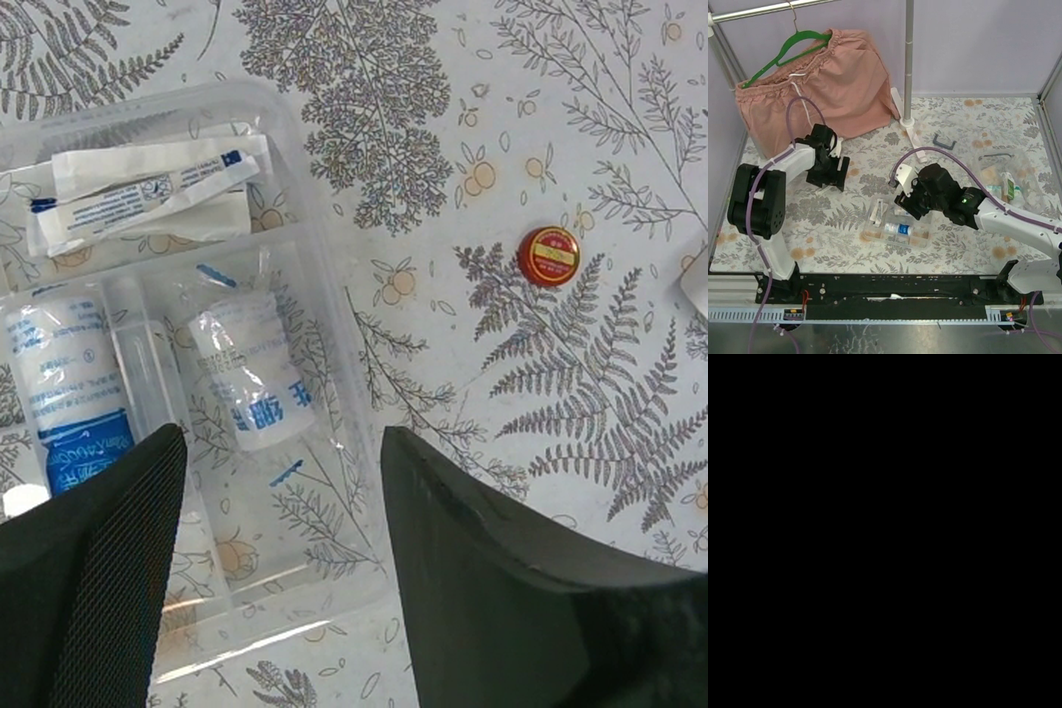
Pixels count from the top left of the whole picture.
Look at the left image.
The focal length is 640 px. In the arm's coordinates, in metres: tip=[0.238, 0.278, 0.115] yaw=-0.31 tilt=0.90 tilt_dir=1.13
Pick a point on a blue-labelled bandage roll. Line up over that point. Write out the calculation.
Blue-labelled bandage roll: at (68, 390)
Going straight down, the gripper lands at: (250, 417)
Error right in the image ≈ -0.062 m
Error up in the image ≈ 0.010 m
Image right, in the arm's axes = (cos(yaw), sin(yaw)) = (cos(-0.31), sin(-0.31)) = (0.952, -0.305)
Image up, in the arm's axes = (-sin(yaw), cos(yaw)) = (0.305, 0.952)
Move = error right × image right + error up × image up = -0.062 × (0.952, -0.305) + 0.010 × (0.305, 0.952) = (-0.056, 0.028) m
New position = tip + move = (0.238, 0.278) + (-0.056, 0.028) = (0.182, 0.306) m
Length of the move = √((-0.056)² + 0.028²) = 0.063 m
Lined up before moving (within 0.02 m)? 0.063 ≥ 0.02, so no
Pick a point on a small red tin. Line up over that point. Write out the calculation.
Small red tin: at (551, 255)
Going straight down, the gripper lands at: (250, 417)
Error right in the image ≈ 0.132 m
Error up in the image ≈ 0.065 m
Image right, in the arm's axes = (cos(yaw), sin(yaw)) = (cos(-0.31), sin(-0.31)) = (0.952, -0.305)
Image up, in the arm's axes = (-sin(yaw), cos(yaw)) = (0.305, 0.952)
Move = error right × image right + error up × image up = 0.132 × (0.952, -0.305) + 0.065 × (0.305, 0.952) = (0.145, 0.022) m
New position = tip + move = (0.238, 0.278) + (0.145, 0.022) = (0.383, 0.300) m
Length of the move = √(0.145² + 0.022²) = 0.147 m
Lined up before moving (within 0.02 m)? 0.147 ≥ 0.02, so no
